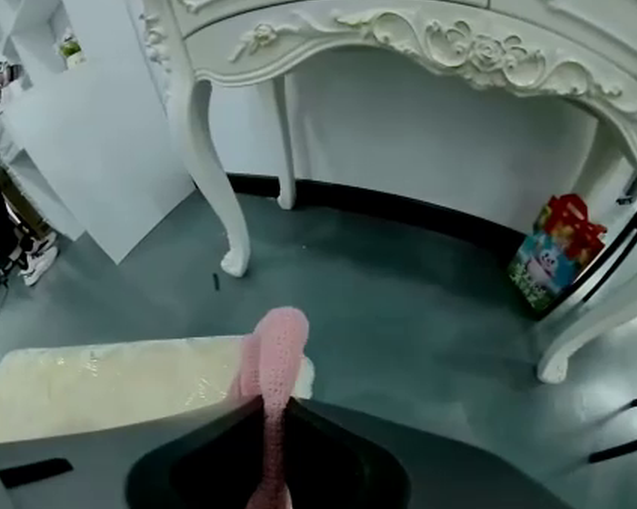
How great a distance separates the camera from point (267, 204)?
38.16 inches

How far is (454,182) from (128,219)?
4.103 feet

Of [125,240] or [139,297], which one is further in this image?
[125,240]

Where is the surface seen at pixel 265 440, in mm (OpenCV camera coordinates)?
(-22, 86, 83)

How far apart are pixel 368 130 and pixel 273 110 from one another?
0.295m

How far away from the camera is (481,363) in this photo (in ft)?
1.683

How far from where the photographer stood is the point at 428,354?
53.6cm

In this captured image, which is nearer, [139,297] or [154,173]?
[139,297]

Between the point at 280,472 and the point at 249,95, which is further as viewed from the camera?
the point at 249,95

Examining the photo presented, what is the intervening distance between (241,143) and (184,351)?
94.8cm

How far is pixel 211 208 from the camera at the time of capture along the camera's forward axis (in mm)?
981

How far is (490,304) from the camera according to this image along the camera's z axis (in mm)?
629

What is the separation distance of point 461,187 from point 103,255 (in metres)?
1.516

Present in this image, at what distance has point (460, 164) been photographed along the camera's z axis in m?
0.662

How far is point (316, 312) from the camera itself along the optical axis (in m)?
0.621

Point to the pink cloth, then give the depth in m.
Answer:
[271, 350], 0.099 m

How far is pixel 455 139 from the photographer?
0.618 metres

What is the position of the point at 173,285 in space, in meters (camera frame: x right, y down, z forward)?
(-0.501, 0.098, 0.687)
